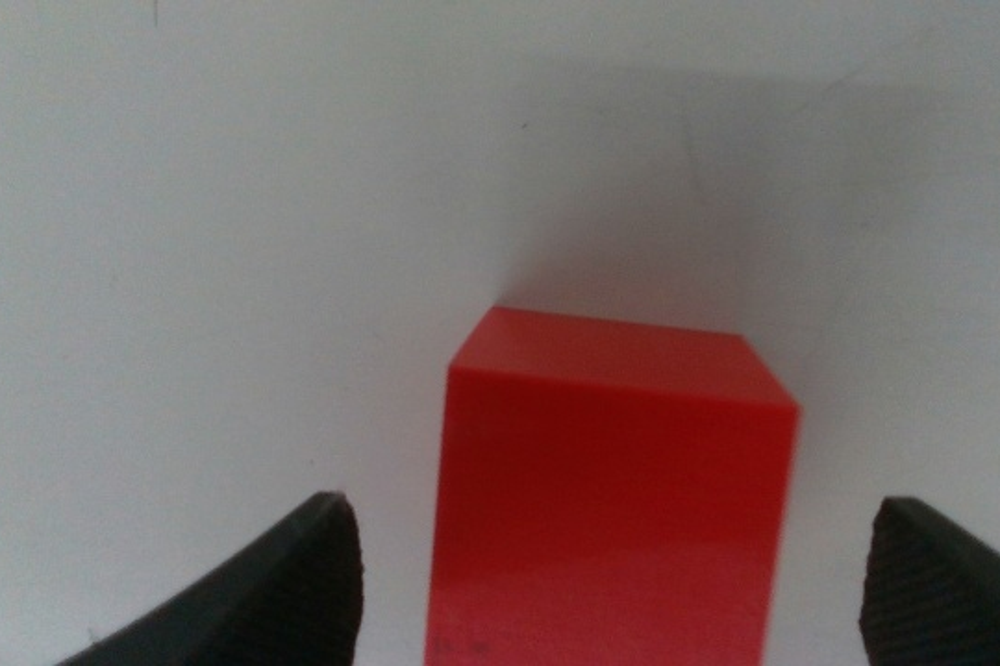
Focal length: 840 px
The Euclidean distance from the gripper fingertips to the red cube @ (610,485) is 0.010 m.
